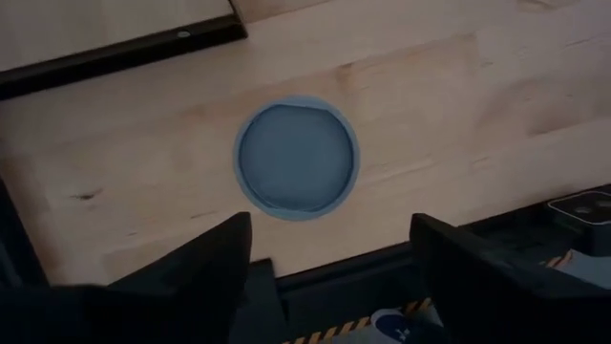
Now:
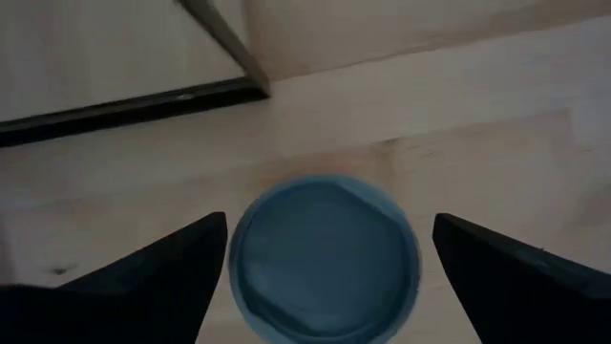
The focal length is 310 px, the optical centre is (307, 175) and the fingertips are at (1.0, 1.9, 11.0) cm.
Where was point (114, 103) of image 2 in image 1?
[128, 42]
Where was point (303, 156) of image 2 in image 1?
[279, 83]
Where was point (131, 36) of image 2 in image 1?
out of view
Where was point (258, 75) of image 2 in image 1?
[240, 14]
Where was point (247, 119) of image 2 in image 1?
[232, 56]
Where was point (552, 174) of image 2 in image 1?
[464, 85]
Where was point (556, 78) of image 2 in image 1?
[464, 9]
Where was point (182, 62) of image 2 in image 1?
[181, 4]
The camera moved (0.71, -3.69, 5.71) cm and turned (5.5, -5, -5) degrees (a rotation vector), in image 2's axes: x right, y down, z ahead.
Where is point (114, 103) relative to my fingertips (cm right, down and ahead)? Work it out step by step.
Match in image 1: (128, 42)
Lens distortion: small
Without the rotation = (128, 42) rotated by (-5.5, 5, 5) degrees = (178, 68)
Shift in x = 178 - 114 = 64 px
Pixels from centre = 178 - 307 = -129 px
Depth = (focal length * move right - pixels from centre * move ahead) / shift = (310 * 0.71 - (-129) * 5.71) / 64 = (220.1 - (-736.59)) / 64 = 956.69 / 64 = 14.9 cm
Right of the camera ~ -9.4 cm
Down from the camera ~ -3.5 cm
Offset = (right, down, depth) - fingertips = (-9.4, -3.5, 14.9) - (1.0, 1.9, 11.0) = (-10.4, -5.4, 3.9) cm
Between the fingers? no
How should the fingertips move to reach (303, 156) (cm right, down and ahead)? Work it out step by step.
Match in image 1: (279, 83)
Lens distortion: small
Without the rotation = (279, 83) rotated by (-5.5, 5, 5) degrees = (313, 114)
Shift in y = 114 - 156 = -42 px
Pixels from centre = 114 - 175 = -61 px
Depth = (focal length * move down - pixels from centre * move ahead) / shift = (310 * (-3.69) - (-61) * 5.71) / (-42) = (-1143.9 - (-348.31)) / (-42) = -795.59 / (-42) = 18.9 cm
Right of the camera = (x - centre x) * depth / focal length = (303 - 307) * 18.9 / 310 = -0.2 cm
Down from the camera = (y - centre y) * depth / focal length = (156 - 175) * 18.9 / 310 = -1.2 cm
Offset = (right, down, depth) - fingertips = (-0.2, -1.2, 18.9) - (1.0, 1.9, 11.0) = (-1.2, -3.1, 7.9) cm
Between the fingers? no
